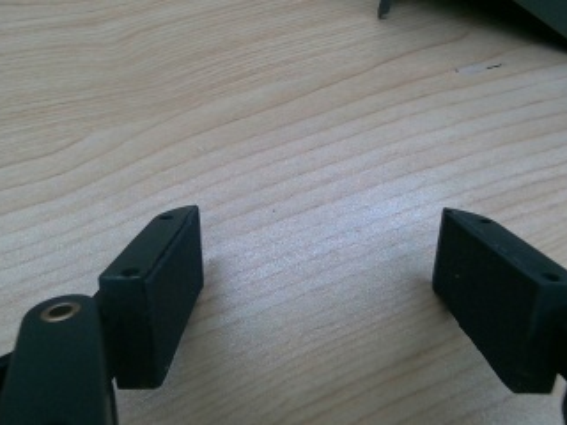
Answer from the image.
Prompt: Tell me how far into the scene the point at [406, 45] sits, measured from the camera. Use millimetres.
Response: 160mm.

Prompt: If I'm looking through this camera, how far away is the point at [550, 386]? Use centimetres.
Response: 6.7cm.

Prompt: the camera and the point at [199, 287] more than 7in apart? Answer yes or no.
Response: No

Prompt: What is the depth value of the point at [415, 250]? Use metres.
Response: That's 0.115m.

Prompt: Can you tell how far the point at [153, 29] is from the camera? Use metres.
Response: That's 0.163m.

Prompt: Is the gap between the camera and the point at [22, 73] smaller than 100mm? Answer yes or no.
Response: No

